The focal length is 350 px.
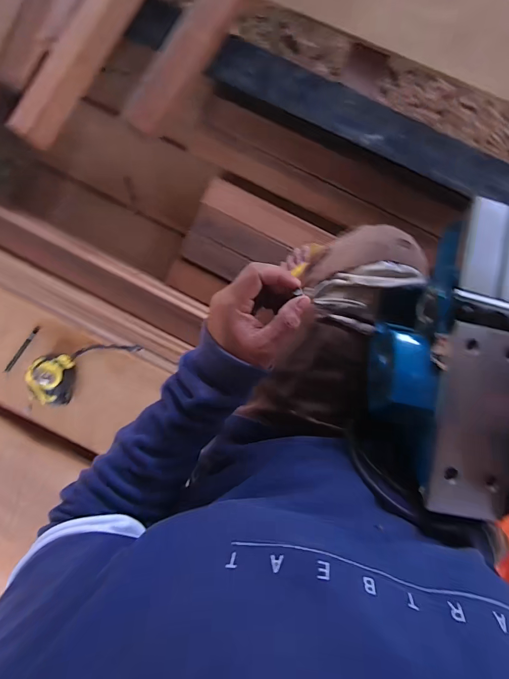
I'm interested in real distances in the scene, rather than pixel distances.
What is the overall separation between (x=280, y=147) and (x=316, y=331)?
2.231ft

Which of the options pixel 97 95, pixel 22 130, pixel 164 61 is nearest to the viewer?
pixel 164 61

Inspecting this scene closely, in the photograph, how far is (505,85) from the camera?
80.0 cm

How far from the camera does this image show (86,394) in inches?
24.76

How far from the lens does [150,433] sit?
334 millimetres

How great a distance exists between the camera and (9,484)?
25.28 inches

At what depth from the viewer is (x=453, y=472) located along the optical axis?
1.005 ft

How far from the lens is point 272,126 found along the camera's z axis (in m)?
0.864

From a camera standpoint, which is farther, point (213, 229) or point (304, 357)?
point (213, 229)

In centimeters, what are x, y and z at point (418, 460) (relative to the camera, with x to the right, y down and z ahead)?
(15.0, 11.1, 32.2)

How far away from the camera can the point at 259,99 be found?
0.832 metres

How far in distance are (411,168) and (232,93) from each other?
453mm

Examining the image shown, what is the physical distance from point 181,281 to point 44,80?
1.604ft

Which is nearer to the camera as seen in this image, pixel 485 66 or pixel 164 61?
pixel 164 61

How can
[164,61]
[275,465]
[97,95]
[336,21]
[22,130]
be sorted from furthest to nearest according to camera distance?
1. [97,95]
2. [336,21]
3. [22,130]
4. [164,61]
5. [275,465]

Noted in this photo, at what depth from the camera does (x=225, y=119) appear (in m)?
0.854

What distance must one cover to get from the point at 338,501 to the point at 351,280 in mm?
225

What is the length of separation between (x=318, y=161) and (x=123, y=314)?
23.63 inches

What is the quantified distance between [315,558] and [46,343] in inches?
23.59

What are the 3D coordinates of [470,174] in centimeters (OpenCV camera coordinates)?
(46.5, -35.5, 75.9)

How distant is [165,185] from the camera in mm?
1016

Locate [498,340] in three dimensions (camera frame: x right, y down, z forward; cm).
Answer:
(21.8, 0.1, 31.5)

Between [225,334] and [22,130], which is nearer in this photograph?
[225,334]
